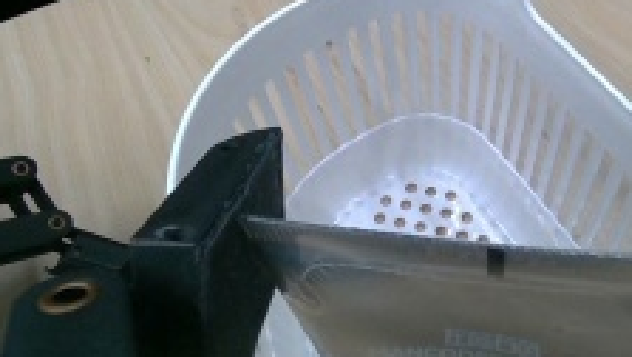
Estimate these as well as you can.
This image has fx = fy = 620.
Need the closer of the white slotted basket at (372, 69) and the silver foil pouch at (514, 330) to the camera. The silver foil pouch is nearer the lens.
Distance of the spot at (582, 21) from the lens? Estimated at 0.295 meters.
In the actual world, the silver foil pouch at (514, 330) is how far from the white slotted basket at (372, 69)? About 0.153 meters.
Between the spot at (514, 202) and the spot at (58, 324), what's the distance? I'd say 0.189 meters.
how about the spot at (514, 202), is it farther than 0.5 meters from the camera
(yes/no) No
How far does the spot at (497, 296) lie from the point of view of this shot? 0.069 meters from the camera.
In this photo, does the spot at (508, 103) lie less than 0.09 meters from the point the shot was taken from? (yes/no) No
